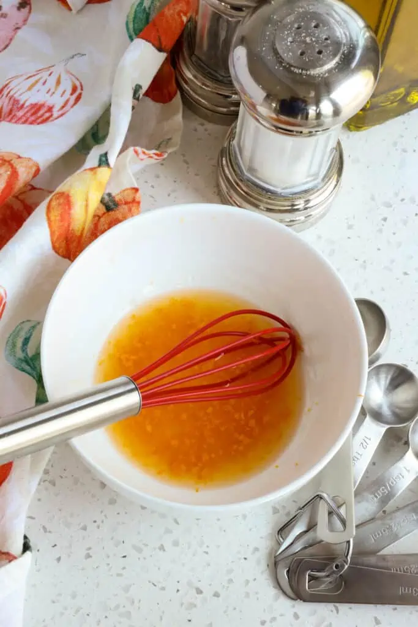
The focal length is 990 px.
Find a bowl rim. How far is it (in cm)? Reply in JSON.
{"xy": [249, 501], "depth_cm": 41.3}
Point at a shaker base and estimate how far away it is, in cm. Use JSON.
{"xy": [272, 201], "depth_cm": 51.9}
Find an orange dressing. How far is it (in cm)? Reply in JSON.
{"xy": [198, 424], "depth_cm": 48.0}
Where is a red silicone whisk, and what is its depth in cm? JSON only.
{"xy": [230, 382], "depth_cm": 49.2}
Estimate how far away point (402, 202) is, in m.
0.559
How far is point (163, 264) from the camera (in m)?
0.514
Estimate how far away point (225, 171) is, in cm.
53.3
